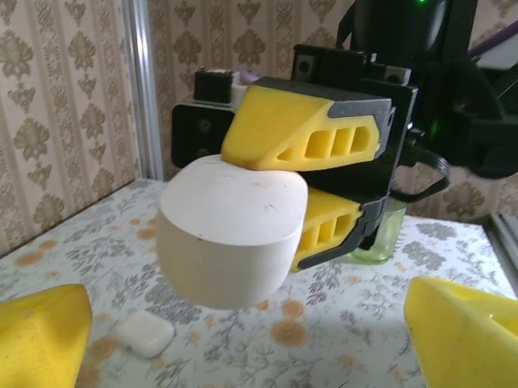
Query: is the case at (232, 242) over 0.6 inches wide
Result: yep
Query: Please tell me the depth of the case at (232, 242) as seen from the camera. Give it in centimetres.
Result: 8.2 centimetres
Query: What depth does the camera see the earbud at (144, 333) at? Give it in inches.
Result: 14.8 inches
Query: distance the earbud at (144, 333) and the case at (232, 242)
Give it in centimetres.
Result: 34.9 centimetres
